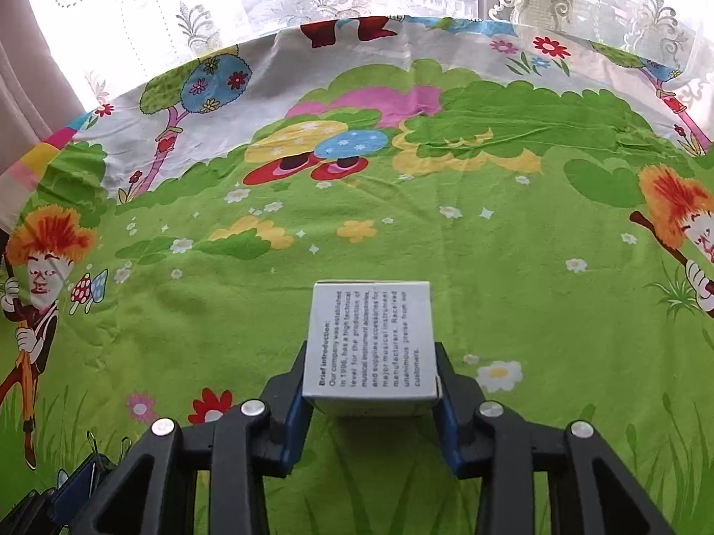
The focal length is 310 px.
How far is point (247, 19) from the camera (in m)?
0.274
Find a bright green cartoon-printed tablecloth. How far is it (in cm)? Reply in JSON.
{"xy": [546, 297], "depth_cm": 13.4}
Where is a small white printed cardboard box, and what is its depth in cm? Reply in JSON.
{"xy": [371, 343], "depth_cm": 9.3}
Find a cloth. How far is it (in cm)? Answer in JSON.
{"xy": [419, 235], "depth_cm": 16.5}
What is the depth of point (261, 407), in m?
0.076
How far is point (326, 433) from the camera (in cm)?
11.4
